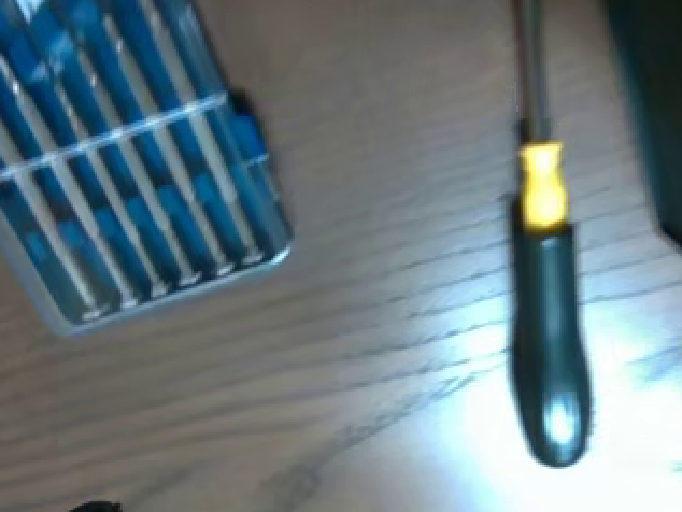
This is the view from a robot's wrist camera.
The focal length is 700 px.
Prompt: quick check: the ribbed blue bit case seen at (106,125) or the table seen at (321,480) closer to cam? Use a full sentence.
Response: Of the ribbed blue bit case seen at (106,125) and the table seen at (321,480), the camera is closer to the ribbed blue bit case.

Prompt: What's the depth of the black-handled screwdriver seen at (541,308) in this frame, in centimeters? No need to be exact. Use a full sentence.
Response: In camera coordinates, the black-handled screwdriver seen at (541,308) has a depth of 19 cm.

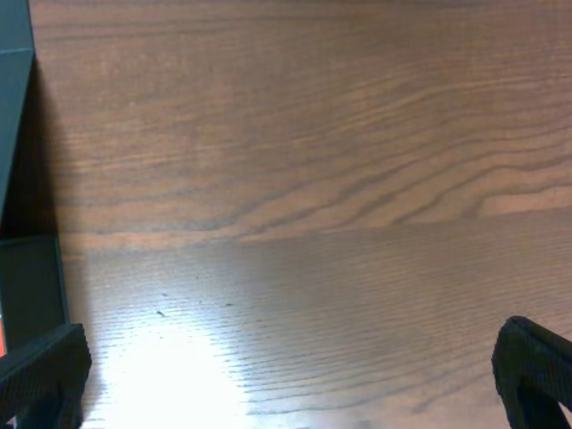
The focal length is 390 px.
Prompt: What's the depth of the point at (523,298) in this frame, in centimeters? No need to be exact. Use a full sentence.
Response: In camera coordinates, the point at (523,298) has a depth of 37 cm.

